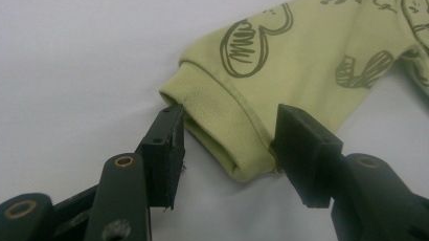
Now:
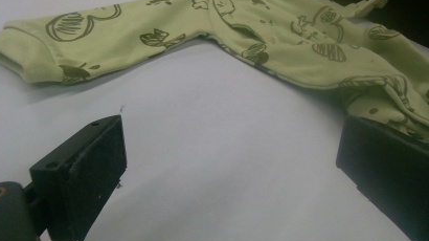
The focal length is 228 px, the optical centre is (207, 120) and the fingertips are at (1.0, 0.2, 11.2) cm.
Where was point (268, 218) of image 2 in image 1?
out of view
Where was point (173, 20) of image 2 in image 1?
[355, 30]
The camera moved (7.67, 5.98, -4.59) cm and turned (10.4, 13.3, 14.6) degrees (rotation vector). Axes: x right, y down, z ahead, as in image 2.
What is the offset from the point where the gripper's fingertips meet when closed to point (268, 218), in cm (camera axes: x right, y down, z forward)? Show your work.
Match in image 1: out of view, so can't triangulate
Depth by eye ≈ 12.4 cm
Right of the camera = (x − centre x) × depth ÷ focal length = (268 − 207) × 12.4 ÷ 228 = 3.3 cm
Down from the camera = (y − centre y) × depth ÷ focal length = (218 − 120) × 12.4 ÷ 228 = 5.3 cm
From the fingertips = (right, down, depth) − fingertips = (3.3, 5.3, 12.4) − (1.0, 0.2, 11.2) = (2.3, 5.1, 1.2) cm
Is that point where the fingertips would close? no
